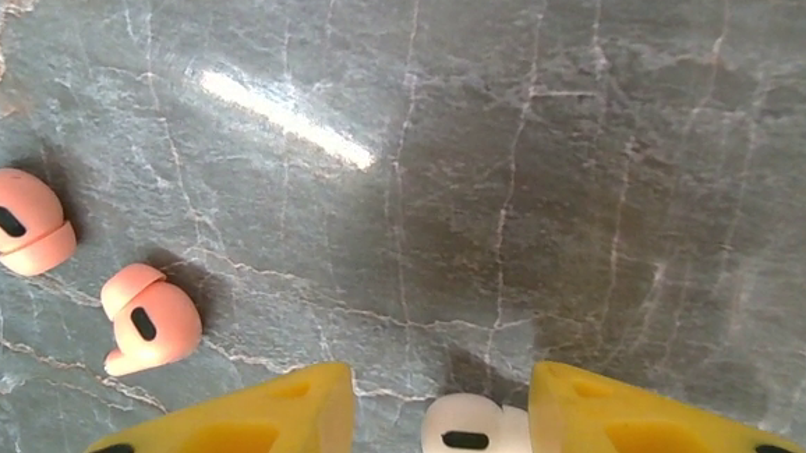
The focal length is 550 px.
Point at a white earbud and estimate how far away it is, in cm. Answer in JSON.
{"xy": [476, 442], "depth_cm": 9.6}
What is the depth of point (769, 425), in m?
0.094
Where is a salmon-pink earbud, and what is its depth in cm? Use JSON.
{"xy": [156, 318], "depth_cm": 10.4}
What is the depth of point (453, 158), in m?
0.089
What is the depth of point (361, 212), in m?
0.097
